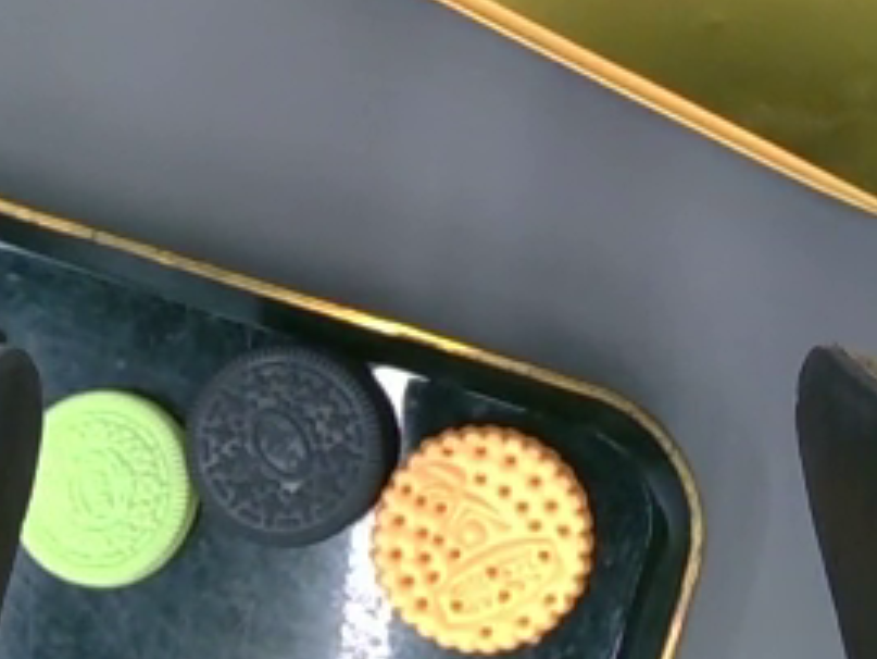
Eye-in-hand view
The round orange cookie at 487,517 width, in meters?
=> 0.047 meters
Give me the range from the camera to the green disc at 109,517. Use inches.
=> 11.4 inches
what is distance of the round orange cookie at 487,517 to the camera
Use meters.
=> 0.276 meters
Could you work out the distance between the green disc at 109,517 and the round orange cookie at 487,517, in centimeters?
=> 8.7 centimeters
